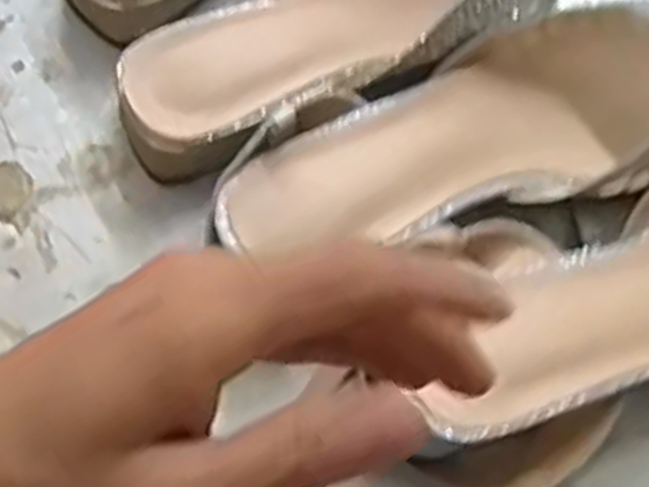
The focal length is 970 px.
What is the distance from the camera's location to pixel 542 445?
1.164ft

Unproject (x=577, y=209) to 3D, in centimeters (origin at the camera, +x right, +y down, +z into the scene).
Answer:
(10.1, -1.4, 39.1)

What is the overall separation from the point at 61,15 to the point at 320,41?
11.8 cm

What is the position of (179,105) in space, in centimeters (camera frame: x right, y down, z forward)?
(-5.6, -5.4, 36.7)

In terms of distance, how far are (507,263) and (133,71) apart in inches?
6.25

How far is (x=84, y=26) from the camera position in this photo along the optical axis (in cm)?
41.4

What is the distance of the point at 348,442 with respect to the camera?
0.224 metres

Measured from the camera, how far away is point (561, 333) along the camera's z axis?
1.135 feet

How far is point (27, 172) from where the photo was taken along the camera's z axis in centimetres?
39.0

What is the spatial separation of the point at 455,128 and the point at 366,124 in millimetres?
37

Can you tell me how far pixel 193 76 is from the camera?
373mm

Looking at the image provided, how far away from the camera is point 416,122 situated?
38.3cm

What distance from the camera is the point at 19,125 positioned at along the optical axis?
1.300 feet

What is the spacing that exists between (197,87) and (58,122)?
0.067 meters

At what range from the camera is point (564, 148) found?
394 millimetres

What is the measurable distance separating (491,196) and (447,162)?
21 millimetres

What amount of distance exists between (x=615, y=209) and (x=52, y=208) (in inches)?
8.81

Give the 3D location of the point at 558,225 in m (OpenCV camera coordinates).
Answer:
(0.093, -0.008, 0.392)
